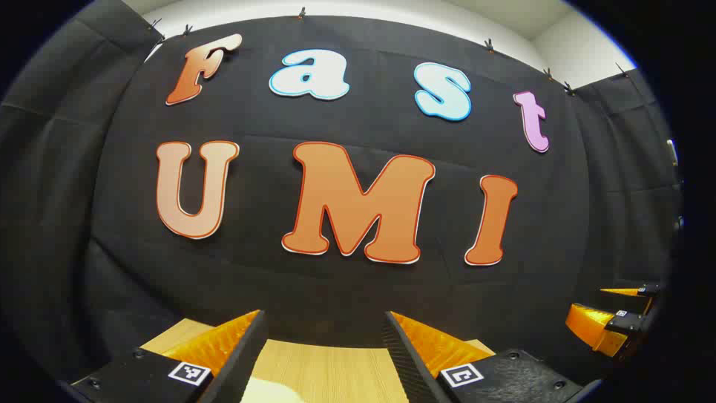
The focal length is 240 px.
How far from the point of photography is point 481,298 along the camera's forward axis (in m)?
0.701

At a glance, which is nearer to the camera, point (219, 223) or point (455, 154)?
point (219, 223)

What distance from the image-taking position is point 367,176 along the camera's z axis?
0.618 metres

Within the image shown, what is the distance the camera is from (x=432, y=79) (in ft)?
2.186

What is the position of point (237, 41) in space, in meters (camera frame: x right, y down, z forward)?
(-0.423, -0.706, 0.620)

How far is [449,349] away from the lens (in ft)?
0.289

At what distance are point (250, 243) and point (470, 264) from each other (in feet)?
2.211

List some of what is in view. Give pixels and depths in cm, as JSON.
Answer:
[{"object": "table", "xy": [334, 385], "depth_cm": 46.5}]

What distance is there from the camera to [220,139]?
0.580 meters

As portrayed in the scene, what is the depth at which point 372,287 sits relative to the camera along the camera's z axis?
2.136 feet

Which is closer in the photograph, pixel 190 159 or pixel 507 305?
pixel 190 159

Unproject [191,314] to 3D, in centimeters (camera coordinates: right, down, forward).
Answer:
(-57.7, 45.3, 59.3)

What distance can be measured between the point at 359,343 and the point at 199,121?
974 millimetres

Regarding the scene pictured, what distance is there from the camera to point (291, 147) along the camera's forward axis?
601 mm

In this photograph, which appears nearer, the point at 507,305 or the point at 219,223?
the point at 219,223

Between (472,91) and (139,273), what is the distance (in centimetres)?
139.3

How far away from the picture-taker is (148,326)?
1.689ft

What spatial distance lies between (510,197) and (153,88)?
139.4 centimetres
